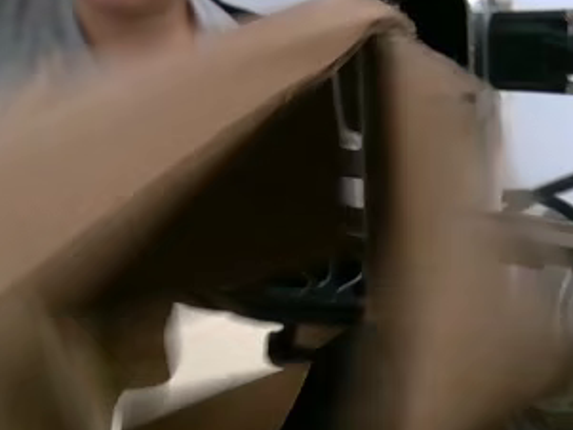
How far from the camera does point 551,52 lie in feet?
0.612

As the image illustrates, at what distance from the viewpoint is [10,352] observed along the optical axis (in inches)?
3.32

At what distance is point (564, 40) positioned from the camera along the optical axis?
0.606 feet

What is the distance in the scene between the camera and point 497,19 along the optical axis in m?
0.191

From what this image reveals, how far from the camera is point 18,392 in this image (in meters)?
0.085

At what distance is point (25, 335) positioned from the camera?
0.282 feet

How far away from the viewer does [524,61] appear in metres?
0.189

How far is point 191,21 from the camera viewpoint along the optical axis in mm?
868

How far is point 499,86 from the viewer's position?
0.194m
